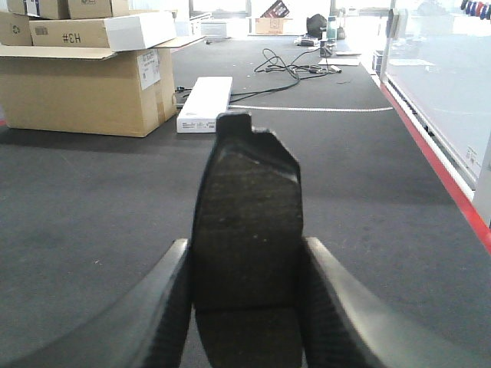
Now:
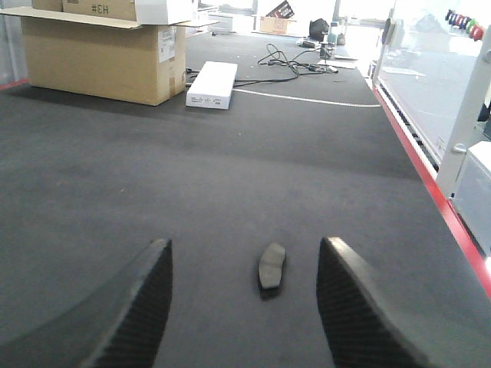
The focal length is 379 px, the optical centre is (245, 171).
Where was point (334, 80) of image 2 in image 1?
[338, 81]
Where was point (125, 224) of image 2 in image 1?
[97, 315]
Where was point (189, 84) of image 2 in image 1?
[180, 105]
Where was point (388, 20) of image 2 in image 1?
[391, 11]
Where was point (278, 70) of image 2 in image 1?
[276, 76]
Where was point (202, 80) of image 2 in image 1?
[193, 101]
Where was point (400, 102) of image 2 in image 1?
[414, 100]
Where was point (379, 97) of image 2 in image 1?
[389, 97]
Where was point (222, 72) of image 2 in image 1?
[216, 88]
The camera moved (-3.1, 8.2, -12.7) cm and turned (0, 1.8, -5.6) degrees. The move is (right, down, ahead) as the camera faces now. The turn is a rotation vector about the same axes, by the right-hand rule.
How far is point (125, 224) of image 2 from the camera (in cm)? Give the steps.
Same point in image 1: (97, 315)
Lens distortion: small
Corrected for the turn = (97, 315) rotated by (0, -1.8, 5.6) degrees = (70, 301)
Disparity in y = 301 - 224 = 77 px
Pixels from centre = 301 - 171 = 130 px
Depth = (focal length * move down - pixels from centre * move ahead) / disparity = (379 * 8.2 - 130 * (-12.7)) / 77 = (3107.8 - (-1651)) / 77 = 4758.8 / 77 = 61.8 cm
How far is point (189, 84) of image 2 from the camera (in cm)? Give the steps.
Same point in image 1: (180, 105)
Lens distortion: small
Corrected for the turn = (180, 105) rotated by (0, -1.8, 5.6) degrees = (175, 98)
Disparity in x = 175 - 189 = -14 px
Pixels from centre = 175 - 245 = -70 px
Depth = (focal length * move right - pixels from centre * move ahead) / disparity = (379 * (-3.1) - (-70) * (-12.7)) / (-14) = (-1174.9 - 889) / (-14) = -2063.9 / (-14) = 147.4 cm
